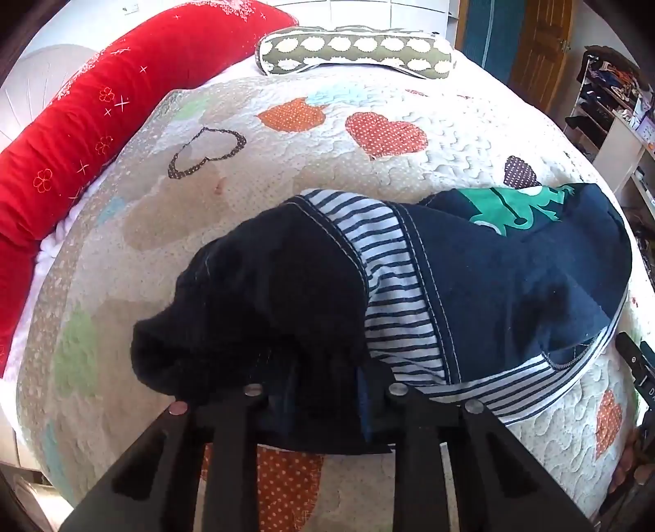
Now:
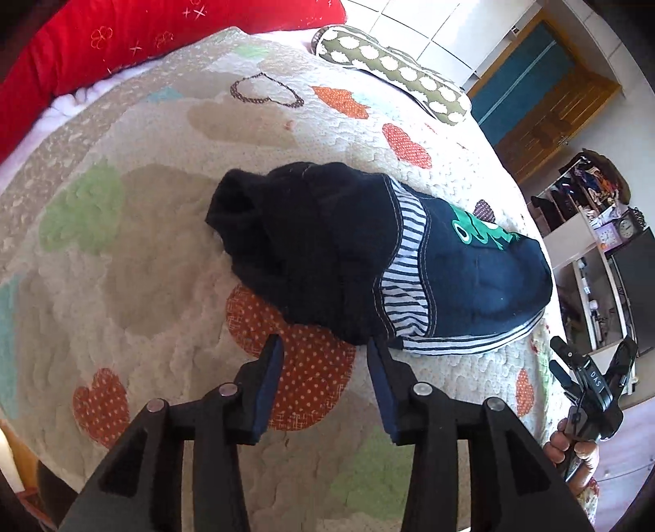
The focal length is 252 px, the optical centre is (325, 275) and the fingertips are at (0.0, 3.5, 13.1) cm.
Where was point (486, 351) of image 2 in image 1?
[551, 403]
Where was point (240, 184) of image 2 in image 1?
[150, 333]
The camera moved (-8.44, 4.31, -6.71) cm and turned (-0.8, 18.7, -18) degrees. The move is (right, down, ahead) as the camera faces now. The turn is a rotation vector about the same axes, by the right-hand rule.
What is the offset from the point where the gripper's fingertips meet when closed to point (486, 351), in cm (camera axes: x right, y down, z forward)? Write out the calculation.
Same point in image 1: (551, 403)
Lens distortion: too large to triangulate
Estimated depth ~ 19.7 cm
Right of the camera ~ 15.3 cm
Down from the camera ~ 7.3 cm
Offset = (right, down, depth) - fingertips = (15.3, 7.3, 19.7) - (0.0, 3.5, 13.1) = (15.3, 3.8, 6.6) cm
Between the fingers? no
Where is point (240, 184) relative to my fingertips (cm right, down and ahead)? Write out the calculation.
Same point in image 1: (150, 333)
Lens distortion: too large to triangulate
Estimated depth ~ 14.2 cm
Right of the camera ~ -5.2 cm
Down from the camera ~ -5.6 cm
Offset = (right, down, depth) - fingertips = (-5.2, -5.6, 14.2) - (0.0, 3.5, 13.1) = (-5.2, -9.1, 1.1) cm
Between the fingers? no
